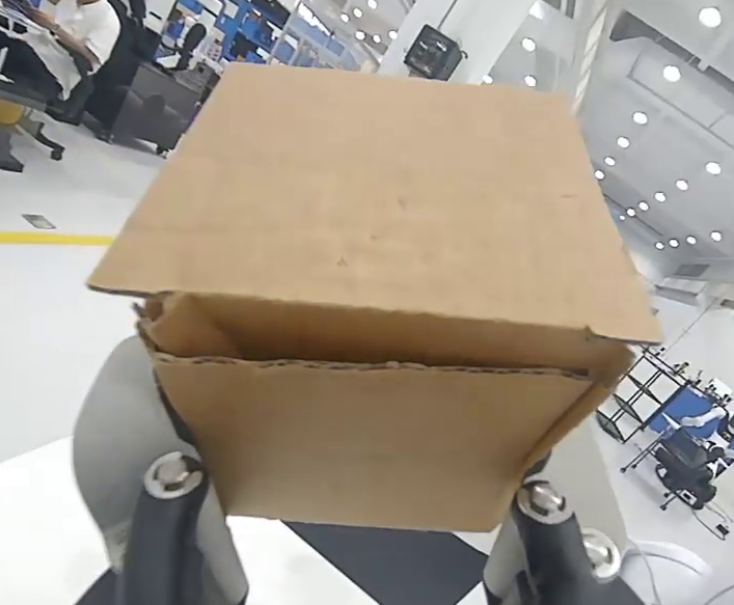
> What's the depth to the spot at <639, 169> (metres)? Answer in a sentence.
It's roughly 7.87 m from the lens.
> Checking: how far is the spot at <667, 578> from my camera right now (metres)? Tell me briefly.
Estimated at 0.47 m.
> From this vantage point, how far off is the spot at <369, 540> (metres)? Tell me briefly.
Around 1.22 m.
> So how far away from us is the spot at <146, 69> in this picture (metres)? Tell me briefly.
Close to 4.15 m.
